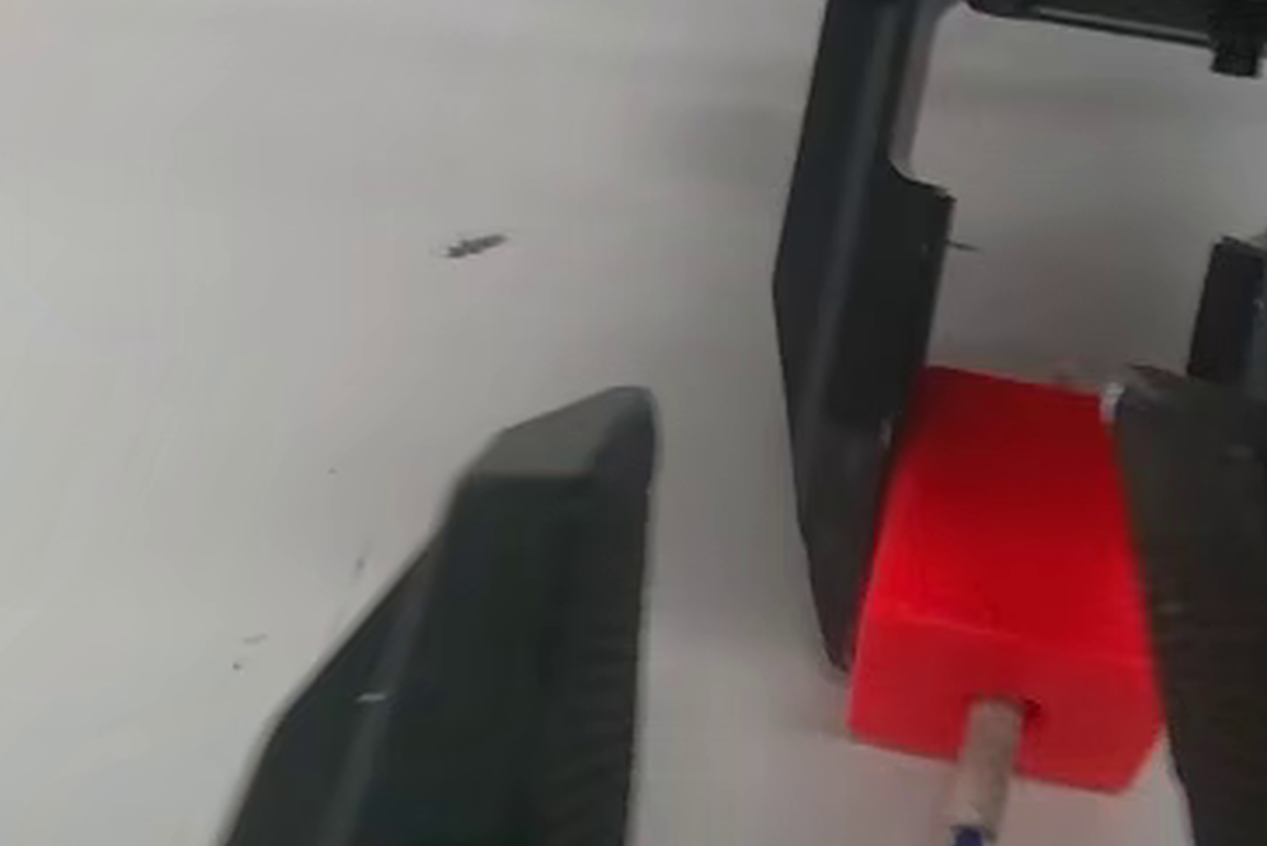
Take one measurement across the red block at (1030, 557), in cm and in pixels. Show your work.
Physical size ≈ 3.1 cm
Endpoints: (1004, 702), (1061, 387)
Apparent size = √((1061 − 1004)² + (702 − 387)²) = 320 px
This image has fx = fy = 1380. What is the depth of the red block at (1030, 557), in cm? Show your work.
Depth = focal length × physical size / apparent size = 1380 × 3.1 / 320 = 13.4 cm
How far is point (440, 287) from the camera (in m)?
0.178
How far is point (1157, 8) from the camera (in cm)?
13.5
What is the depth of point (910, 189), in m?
0.132
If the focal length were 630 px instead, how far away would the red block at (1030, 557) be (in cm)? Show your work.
Depth = focal length × physical size / apparent size = 630 × 3.1 / 320 = 6.1 cm
